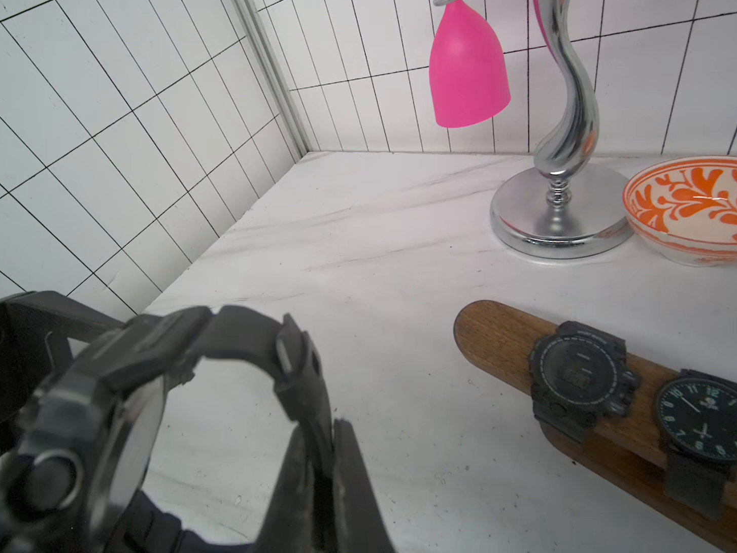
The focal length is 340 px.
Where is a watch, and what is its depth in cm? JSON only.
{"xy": [585, 382], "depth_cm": 20.7}
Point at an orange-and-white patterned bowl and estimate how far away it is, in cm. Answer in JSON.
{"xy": [713, 211], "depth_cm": 32.4}
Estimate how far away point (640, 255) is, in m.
0.346
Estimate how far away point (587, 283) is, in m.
0.348
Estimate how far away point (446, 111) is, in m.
0.400
